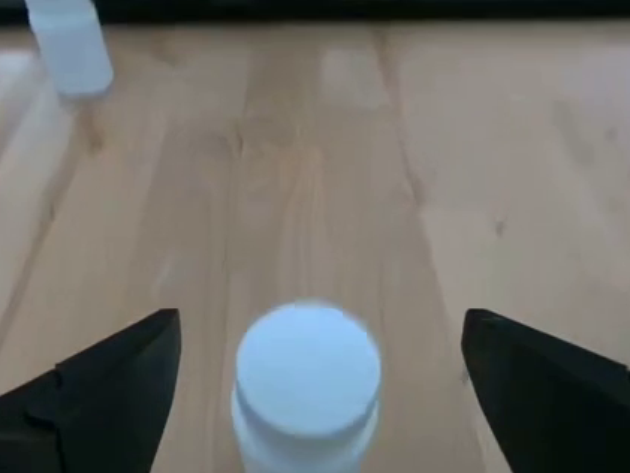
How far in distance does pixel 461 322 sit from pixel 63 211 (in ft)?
0.661

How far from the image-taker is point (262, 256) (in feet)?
0.751

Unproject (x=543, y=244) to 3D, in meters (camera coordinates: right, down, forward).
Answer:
(0.109, 0.004, 0.242)

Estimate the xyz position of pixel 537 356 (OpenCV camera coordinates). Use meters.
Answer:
(0.037, 0.020, 0.083)

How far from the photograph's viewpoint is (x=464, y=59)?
14.16 inches

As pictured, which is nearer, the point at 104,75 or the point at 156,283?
the point at 156,283

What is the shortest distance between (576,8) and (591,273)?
272mm

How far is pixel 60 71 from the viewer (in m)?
0.294

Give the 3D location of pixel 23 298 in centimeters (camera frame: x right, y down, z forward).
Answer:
(-13.1, 2.8, 20.5)

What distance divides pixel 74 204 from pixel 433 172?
0.195 metres

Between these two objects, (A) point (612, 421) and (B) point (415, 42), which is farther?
(B) point (415, 42)

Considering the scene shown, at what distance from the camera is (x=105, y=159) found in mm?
271

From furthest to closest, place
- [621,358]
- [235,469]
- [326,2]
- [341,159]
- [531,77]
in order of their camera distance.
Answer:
1. [326,2]
2. [531,77]
3. [341,159]
4. [621,358]
5. [235,469]

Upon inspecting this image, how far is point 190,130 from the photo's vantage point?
0.954 feet

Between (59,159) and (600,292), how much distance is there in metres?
0.287

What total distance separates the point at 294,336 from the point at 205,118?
214 mm

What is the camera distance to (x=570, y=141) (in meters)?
0.299

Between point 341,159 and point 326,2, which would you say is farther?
point 326,2

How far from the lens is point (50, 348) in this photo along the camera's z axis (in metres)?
0.190

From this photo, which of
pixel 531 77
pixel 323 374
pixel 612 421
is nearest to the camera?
pixel 612 421

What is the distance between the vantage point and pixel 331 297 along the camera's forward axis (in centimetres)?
21.5

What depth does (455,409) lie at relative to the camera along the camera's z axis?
184 mm

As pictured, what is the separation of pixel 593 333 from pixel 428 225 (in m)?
0.084
